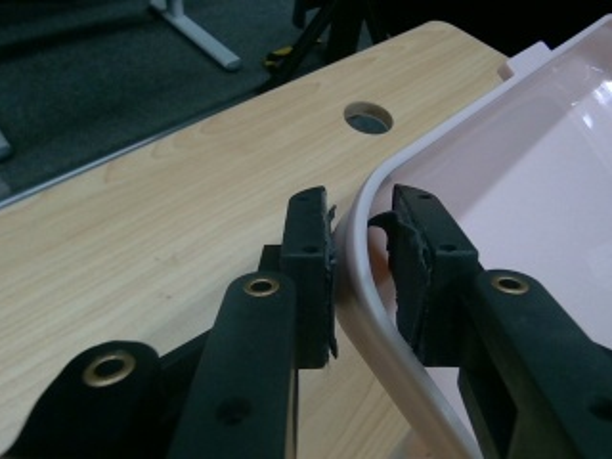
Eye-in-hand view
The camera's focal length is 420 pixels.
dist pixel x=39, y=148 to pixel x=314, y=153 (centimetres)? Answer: 113.2
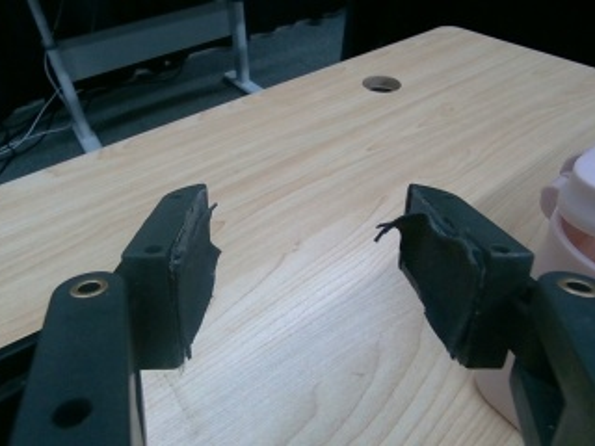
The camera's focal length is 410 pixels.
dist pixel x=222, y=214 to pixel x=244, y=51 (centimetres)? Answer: 160.5
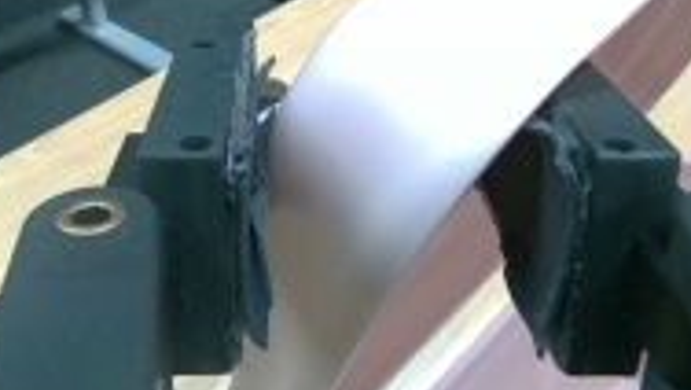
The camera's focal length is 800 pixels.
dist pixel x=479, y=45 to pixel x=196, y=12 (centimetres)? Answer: 198.0
